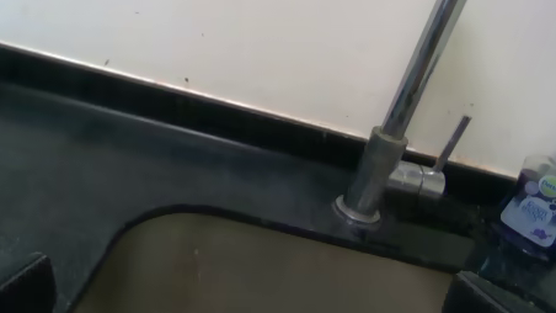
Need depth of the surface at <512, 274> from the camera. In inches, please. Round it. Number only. 17
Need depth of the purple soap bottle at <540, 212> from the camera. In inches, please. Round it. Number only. 18
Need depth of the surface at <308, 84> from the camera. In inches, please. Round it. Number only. 19
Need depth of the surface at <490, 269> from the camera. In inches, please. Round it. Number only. 17
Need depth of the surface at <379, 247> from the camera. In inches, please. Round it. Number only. 16
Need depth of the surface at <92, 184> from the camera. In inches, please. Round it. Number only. 14
